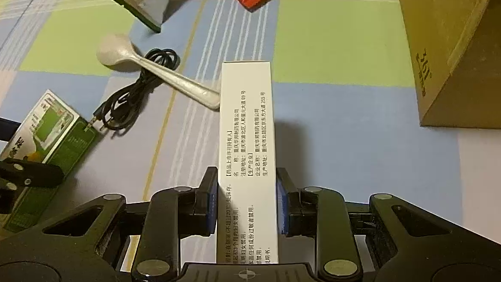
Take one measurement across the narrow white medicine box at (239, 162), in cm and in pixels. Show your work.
Real size ≈ 2.4 cm
Endpoints: (218, 162), (275, 162)
Size in pixels = 275 - 218 = 57 px
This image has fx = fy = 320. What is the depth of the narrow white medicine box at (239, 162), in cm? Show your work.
Depth = focal length × real size / size in pixels = 320 × 2.4 / 57 = 13.5 cm
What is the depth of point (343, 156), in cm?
20.9
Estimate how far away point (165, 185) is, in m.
0.217
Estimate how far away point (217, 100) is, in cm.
24.1
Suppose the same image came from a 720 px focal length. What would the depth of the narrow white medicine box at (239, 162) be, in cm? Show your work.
Depth = focal length × real size / size in pixels = 720 × 2.4 / 57 = 30.3 cm
